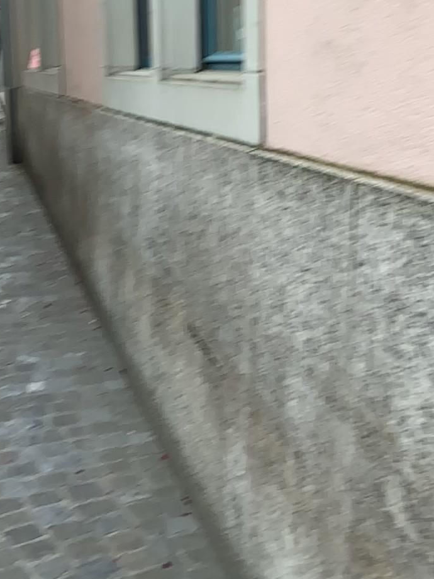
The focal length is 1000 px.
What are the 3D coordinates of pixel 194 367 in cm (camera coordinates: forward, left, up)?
(276, 6, -21)

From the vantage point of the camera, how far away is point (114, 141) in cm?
375

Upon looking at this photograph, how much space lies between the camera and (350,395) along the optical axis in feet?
5.86

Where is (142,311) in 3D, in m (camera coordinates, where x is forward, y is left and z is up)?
(3.36, 0.24, -0.07)

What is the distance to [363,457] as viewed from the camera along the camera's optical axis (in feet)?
5.72

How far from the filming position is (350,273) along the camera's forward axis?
69.1 inches

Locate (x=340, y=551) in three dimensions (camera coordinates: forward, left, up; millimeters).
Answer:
(1863, -227, -478)

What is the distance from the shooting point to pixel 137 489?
3175mm

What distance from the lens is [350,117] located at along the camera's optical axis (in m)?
1.77

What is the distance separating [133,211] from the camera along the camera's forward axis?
3.45 metres

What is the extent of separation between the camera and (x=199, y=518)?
2837mm

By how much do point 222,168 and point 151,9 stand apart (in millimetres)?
1591

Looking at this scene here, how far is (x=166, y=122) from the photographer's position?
9.71ft
